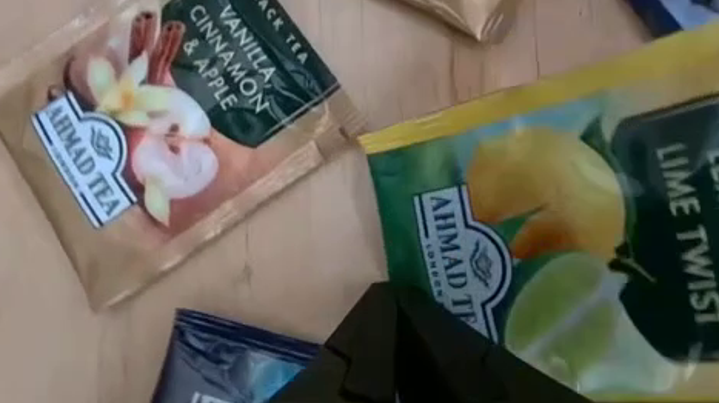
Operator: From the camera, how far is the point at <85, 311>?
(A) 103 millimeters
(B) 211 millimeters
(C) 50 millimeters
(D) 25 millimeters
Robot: A
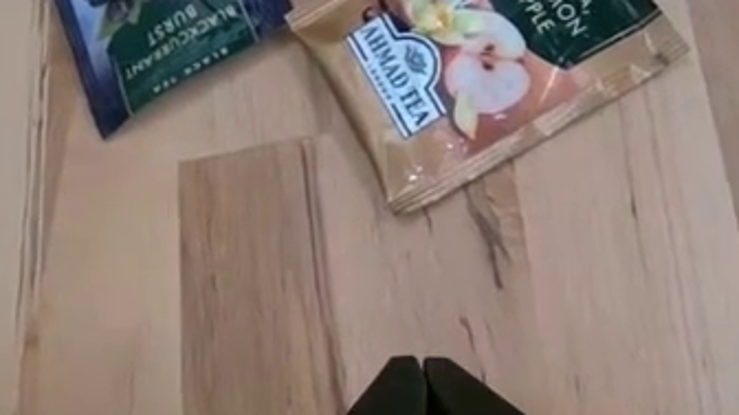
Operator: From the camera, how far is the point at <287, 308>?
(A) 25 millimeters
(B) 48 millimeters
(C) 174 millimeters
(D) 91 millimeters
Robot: C
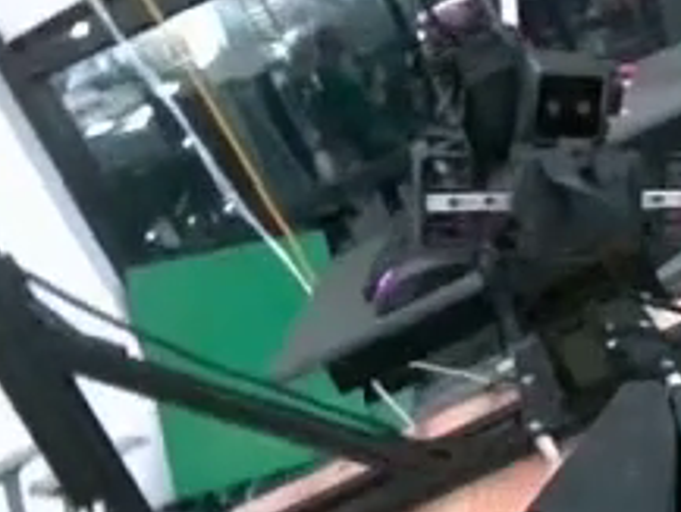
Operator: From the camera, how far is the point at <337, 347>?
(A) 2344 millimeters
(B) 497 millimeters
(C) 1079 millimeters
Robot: C
